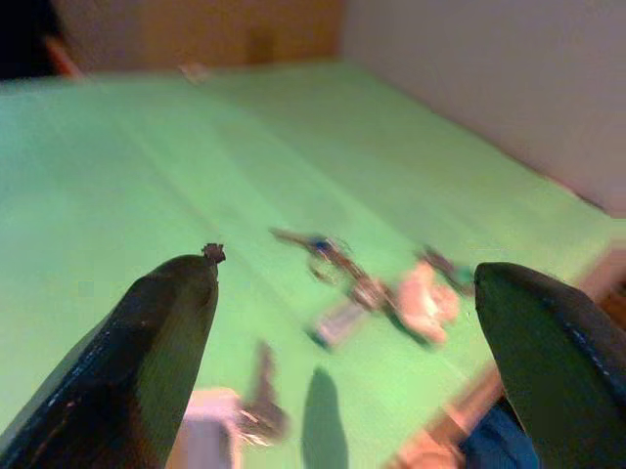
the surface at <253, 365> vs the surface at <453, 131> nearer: surface at <253, 365>
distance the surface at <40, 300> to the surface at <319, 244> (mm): 179
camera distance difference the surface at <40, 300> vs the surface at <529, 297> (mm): 149
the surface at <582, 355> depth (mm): 62
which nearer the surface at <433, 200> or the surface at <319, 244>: surface at <319, 244>
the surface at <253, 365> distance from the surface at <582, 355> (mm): 181
